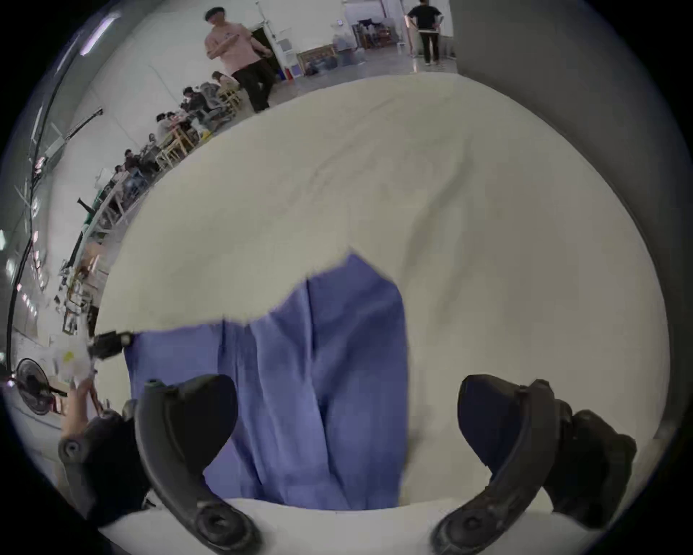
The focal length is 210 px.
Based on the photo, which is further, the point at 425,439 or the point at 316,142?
the point at 316,142

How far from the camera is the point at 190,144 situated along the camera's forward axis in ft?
9.481

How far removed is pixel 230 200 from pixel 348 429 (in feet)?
1.475

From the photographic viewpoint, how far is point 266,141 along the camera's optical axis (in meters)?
0.478

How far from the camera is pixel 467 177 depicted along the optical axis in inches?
9.94

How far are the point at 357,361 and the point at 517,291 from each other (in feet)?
0.621

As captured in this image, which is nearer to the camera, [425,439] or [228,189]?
[425,439]

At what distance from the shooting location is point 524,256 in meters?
0.186

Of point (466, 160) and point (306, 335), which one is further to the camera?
point (466, 160)

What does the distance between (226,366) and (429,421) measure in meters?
0.237

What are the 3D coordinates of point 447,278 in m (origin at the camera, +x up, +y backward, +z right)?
(0.000, -0.201, 0.108)

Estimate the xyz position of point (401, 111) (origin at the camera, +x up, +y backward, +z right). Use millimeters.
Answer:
(409, -387, 135)

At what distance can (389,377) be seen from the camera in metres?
0.173

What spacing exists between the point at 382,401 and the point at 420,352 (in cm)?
5.9

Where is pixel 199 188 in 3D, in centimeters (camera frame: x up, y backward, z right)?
(26.5, -47.2, -43.9)

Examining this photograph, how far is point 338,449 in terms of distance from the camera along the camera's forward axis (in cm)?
15.0

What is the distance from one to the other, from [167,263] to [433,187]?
0.558m

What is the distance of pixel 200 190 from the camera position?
1.517 ft

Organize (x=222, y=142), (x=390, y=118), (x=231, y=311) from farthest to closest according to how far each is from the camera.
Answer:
1. (x=222, y=142)
2. (x=390, y=118)
3. (x=231, y=311)

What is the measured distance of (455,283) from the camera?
197 millimetres

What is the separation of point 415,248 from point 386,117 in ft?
1.241

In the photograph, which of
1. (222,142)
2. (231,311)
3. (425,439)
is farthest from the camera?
(222,142)

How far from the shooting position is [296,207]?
0.302m
